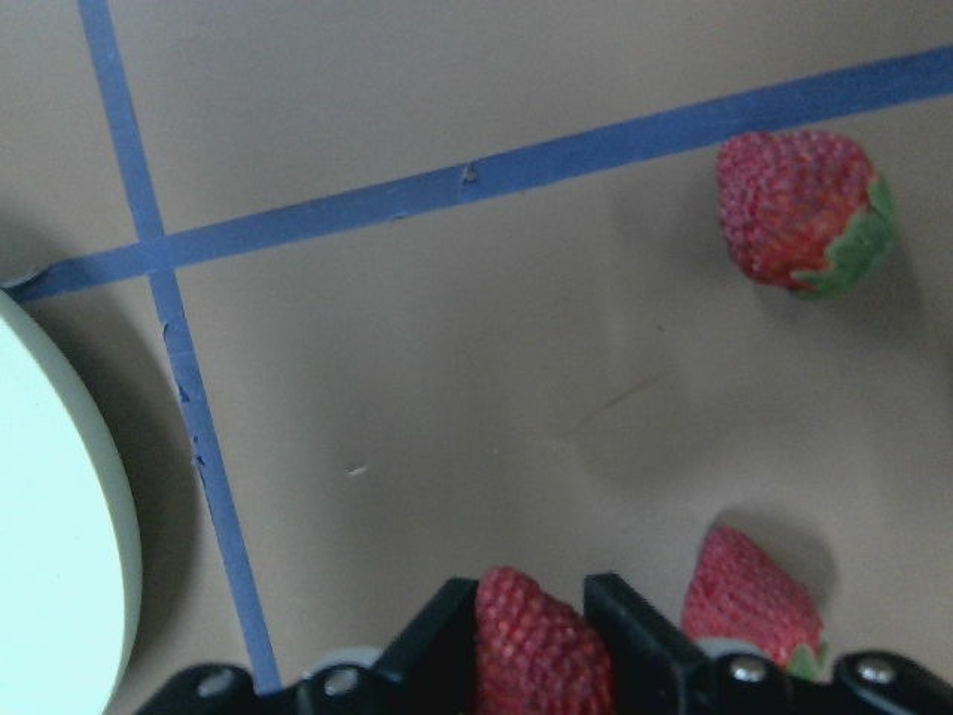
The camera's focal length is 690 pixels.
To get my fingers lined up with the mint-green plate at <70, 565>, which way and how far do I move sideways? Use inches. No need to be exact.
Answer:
Just about 6 in left.
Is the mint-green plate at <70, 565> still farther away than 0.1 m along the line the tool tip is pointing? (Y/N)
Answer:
N
